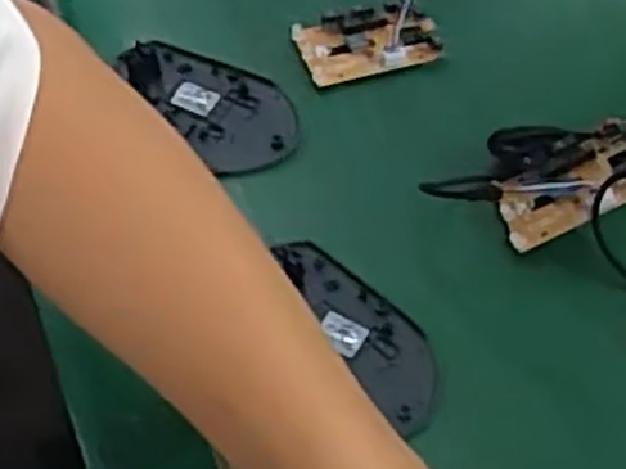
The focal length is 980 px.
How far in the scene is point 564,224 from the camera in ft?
1.54

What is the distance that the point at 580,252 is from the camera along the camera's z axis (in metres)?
0.48

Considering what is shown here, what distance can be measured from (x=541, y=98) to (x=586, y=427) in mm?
191

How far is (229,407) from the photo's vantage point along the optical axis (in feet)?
1.04

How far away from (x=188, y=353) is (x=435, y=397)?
0.16m

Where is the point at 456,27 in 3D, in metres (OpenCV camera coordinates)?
(0.084, -0.120, 0.574)

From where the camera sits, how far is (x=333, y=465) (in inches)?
12.10

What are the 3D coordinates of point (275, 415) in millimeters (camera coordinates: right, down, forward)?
(-12, 57, 311)

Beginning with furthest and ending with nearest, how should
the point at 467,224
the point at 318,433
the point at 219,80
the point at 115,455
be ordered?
the point at 219,80 → the point at 467,224 → the point at 115,455 → the point at 318,433

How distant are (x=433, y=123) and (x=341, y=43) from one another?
0.07 meters

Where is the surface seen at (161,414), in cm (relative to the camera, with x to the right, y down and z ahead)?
(-6.5, 7.7, 42.3)

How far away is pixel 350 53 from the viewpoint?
553 mm

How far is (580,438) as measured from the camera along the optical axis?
16.99 inches

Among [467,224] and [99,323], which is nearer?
[99,323]

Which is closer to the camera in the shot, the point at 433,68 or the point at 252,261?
the point at 252,261

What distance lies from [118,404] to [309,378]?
0.14 metres

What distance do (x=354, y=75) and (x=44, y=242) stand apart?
26.1 centimetres

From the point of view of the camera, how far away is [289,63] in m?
0.55

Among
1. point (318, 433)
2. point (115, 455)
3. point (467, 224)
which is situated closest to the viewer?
point (318, 433)

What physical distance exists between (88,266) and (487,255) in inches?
8.74

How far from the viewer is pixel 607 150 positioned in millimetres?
476

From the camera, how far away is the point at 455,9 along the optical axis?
58.0 cm

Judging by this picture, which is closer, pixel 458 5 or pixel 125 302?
pixel 125 302
